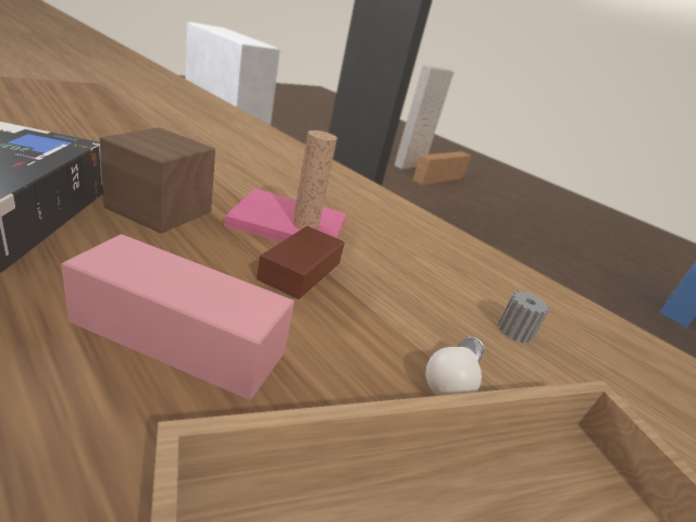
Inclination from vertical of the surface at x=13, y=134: 90 degrees
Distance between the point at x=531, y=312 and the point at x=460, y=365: 3.0in
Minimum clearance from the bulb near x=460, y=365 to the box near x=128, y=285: 2.5in
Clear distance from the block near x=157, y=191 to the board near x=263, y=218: 0.6in
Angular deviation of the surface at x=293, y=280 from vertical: 0 degrees
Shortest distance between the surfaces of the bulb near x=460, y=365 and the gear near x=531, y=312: 1.7in
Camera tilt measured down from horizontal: 29 degrees
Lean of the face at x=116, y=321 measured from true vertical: 0 degrees
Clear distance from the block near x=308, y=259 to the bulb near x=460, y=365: 3.0in
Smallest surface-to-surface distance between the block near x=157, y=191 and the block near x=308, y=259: 2.7in
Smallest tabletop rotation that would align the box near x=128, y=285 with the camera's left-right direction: 18 degrees
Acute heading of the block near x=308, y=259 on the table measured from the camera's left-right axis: 65 degrees
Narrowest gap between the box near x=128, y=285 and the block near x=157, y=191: 2.2in
